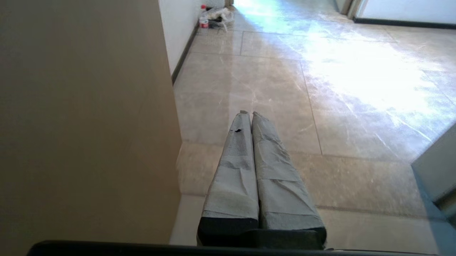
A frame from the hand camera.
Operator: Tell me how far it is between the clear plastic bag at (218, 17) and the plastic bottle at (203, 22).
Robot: The vector from the clear plastic bag at (218, 17) to the plastic bottle at (203, 22) has a length of 202 mm.
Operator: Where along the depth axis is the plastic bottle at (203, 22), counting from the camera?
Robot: Relative to the camera, the plastic bottle at (203, 22) sits at a depth of 1716 mm.
